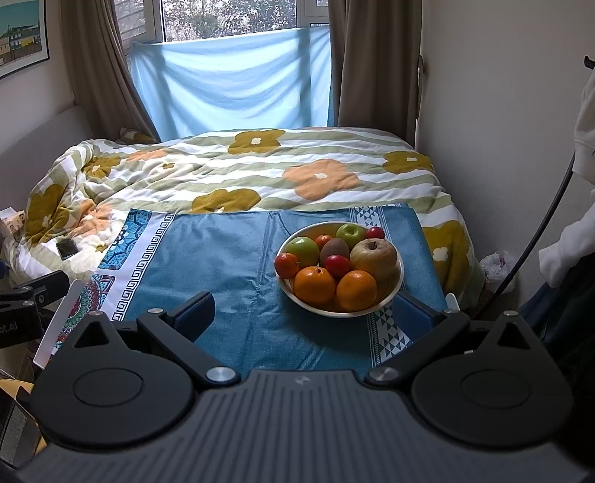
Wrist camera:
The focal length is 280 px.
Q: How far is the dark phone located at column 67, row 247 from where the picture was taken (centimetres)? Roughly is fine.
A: 78 centimetres
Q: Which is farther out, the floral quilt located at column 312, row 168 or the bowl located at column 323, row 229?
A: The floral quilt
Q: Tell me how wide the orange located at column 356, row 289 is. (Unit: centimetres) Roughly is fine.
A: 6 centimetres
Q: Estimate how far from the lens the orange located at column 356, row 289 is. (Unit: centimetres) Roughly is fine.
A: 35 centimetres
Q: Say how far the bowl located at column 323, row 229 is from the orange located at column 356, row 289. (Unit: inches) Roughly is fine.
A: 6 inches
